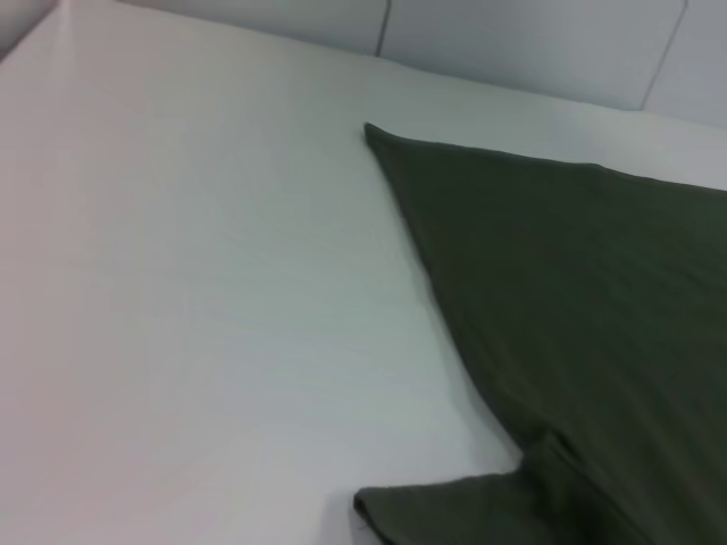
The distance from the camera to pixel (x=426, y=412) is 324 mm.
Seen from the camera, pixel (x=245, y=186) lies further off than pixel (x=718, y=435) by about 134 mm.
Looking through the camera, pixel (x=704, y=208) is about 675 mm away.
